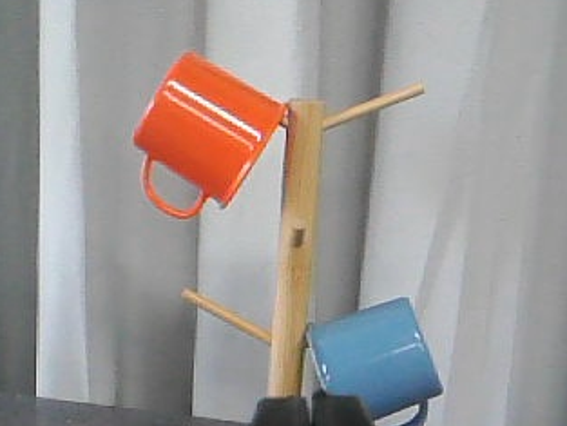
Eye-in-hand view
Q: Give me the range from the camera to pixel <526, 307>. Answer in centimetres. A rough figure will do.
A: Pixel <526, 307> sits about 68 centimetres away.
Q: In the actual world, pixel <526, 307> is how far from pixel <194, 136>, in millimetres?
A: About 315 millimetres.
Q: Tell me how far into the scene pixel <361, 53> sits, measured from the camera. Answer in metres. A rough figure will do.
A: I'd say 0.67 metres.
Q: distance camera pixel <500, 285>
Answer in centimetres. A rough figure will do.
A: Maybe 68 centimetres.
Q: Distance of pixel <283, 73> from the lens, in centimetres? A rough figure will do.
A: Close to 67 centimetres.
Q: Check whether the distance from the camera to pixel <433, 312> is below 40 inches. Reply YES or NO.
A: YES
